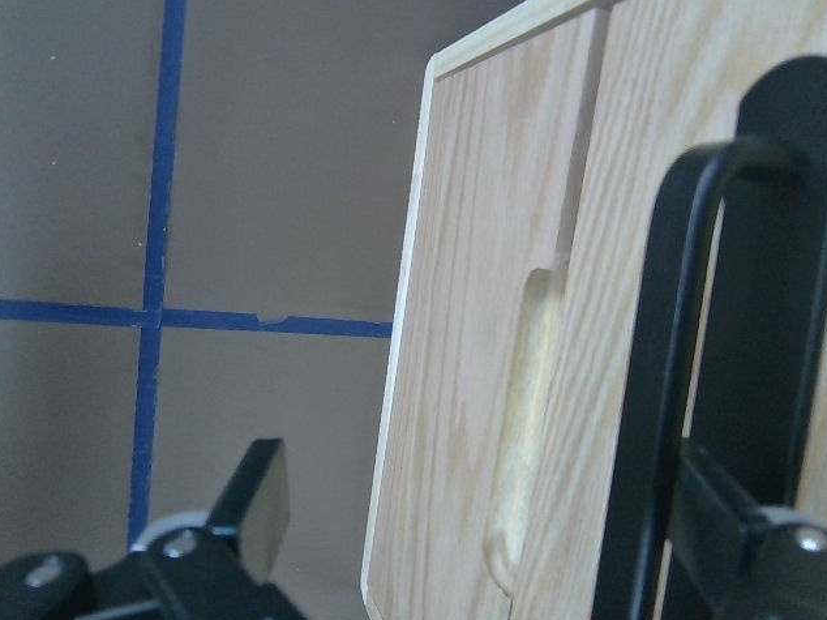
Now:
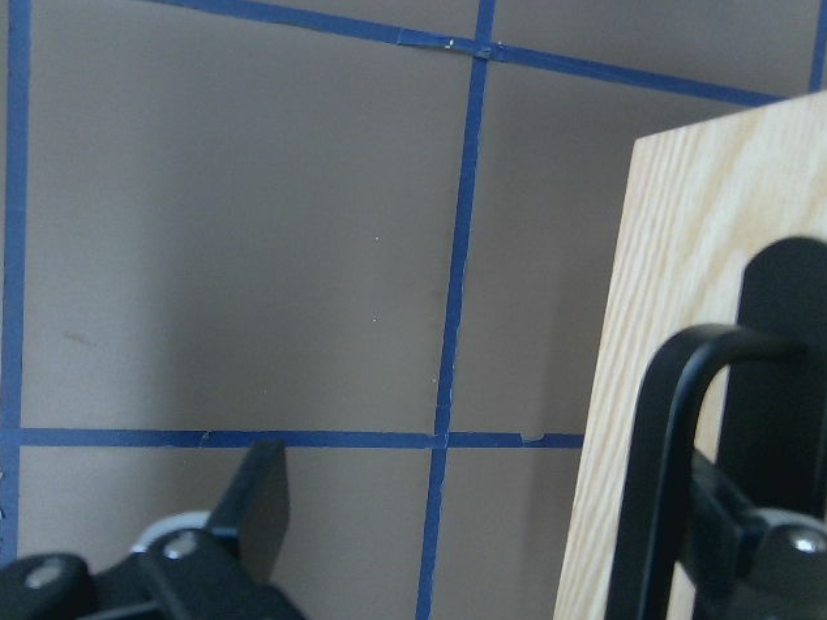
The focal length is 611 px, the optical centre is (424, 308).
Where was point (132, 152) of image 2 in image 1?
out of view
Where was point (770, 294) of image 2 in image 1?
moved
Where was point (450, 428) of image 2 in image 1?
[164, 304]
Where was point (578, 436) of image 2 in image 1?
[333, 321]
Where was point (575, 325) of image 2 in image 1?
[322, 190]
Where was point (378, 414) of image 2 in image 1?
[65, 281]
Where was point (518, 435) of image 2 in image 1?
[253, 316]
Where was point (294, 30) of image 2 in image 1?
out of view
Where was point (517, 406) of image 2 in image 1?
[250, 282]
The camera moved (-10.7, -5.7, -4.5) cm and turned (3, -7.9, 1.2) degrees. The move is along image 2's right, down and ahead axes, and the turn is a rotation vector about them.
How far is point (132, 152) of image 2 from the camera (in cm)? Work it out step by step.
In image 1: out of view, so can't triangulate
Estimated depth ≈ 32.1 cm
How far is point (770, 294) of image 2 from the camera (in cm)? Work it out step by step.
In image 1: it moved, so can't triangulate
Estimated depth ≈ 14.9 cm
